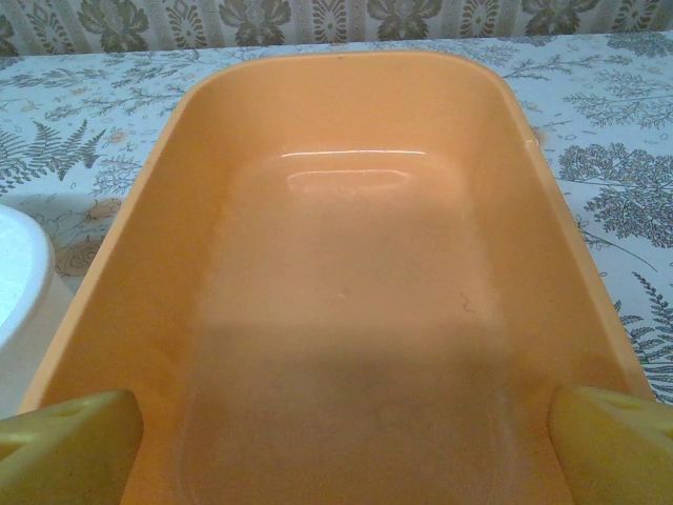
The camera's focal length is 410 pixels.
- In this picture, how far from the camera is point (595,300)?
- Point (595,300) lies at roughly 0.119 meters from the camera.
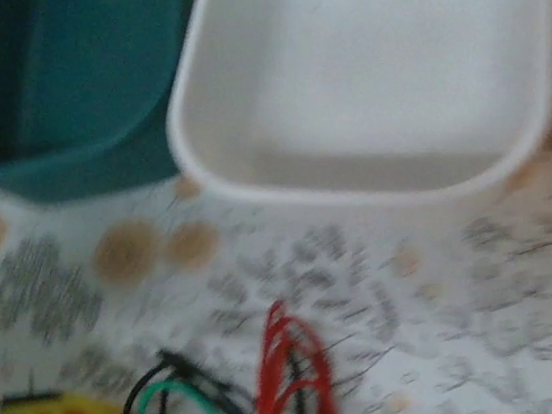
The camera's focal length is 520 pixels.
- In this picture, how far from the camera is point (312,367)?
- Point (312,367) lies at roughly 0.241 meters from the camera.
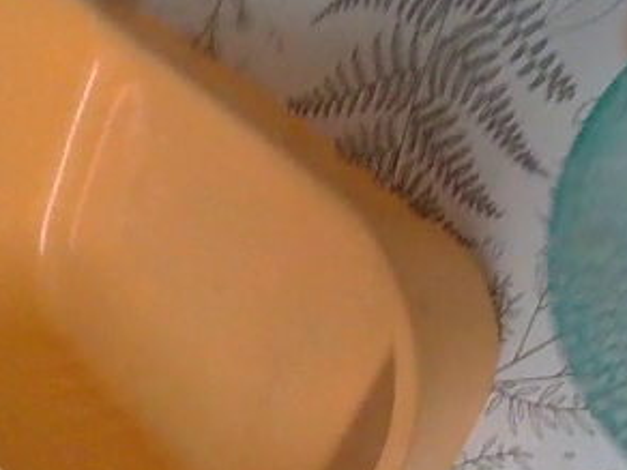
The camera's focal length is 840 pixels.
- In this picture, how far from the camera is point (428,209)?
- Point (428,209) lies at roughly 0.259 meters from the camera.
